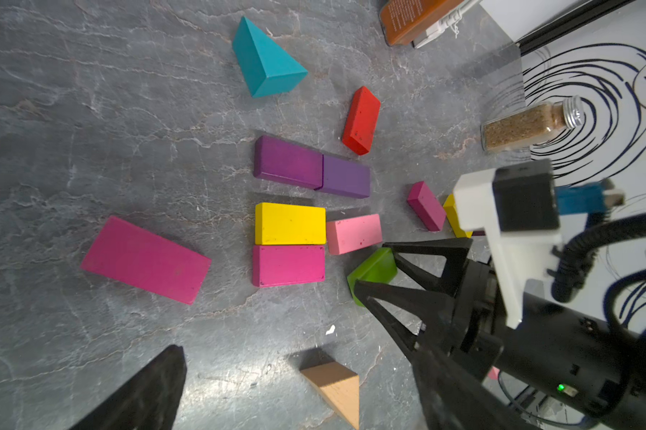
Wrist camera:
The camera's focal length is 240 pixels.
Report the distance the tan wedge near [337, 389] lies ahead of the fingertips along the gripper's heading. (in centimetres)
About 4.7 centimetres.
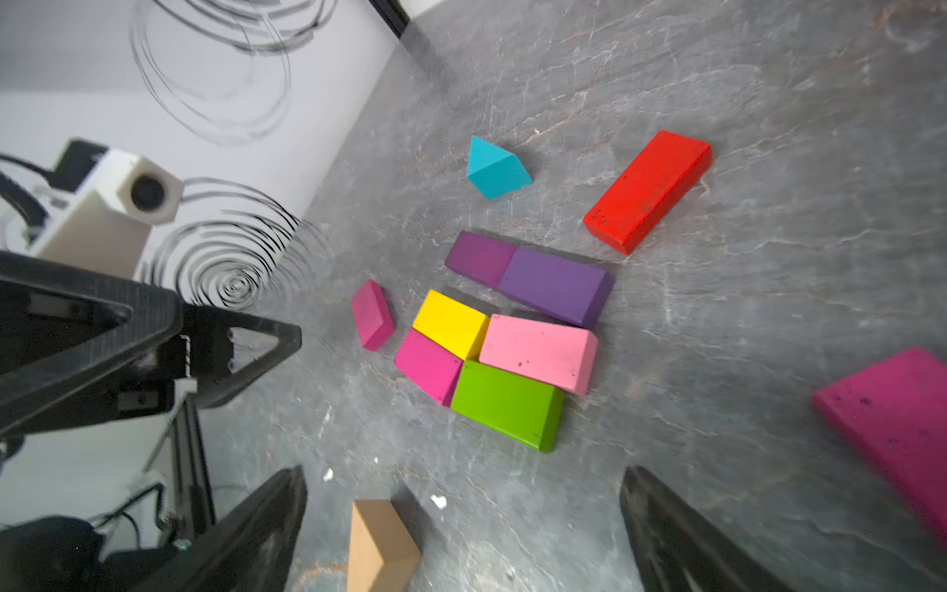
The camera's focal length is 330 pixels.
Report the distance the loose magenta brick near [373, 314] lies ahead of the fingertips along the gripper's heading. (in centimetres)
About 18.4 centimetres.
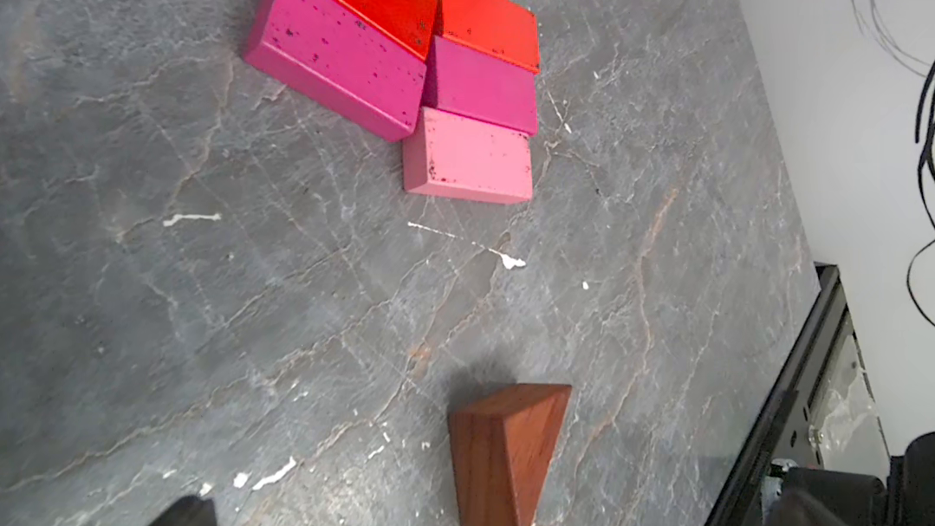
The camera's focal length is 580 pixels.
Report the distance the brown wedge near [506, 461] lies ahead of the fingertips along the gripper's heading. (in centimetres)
About 7.6 centimetres.
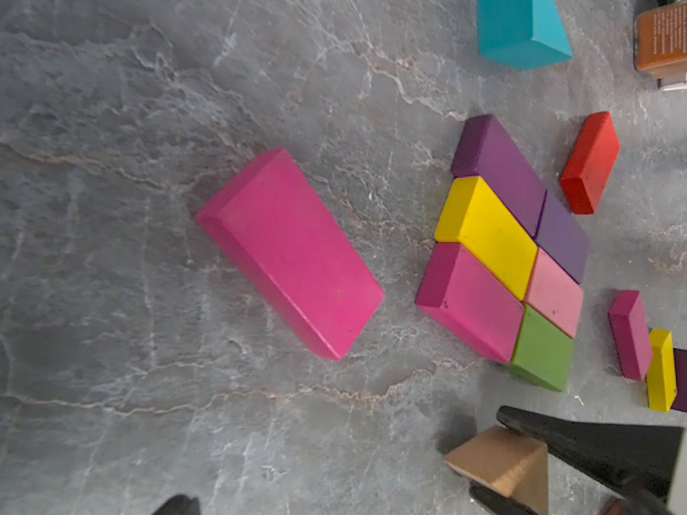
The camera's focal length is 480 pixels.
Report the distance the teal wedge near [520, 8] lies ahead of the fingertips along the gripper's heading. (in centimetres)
About 17.4 centimetres.
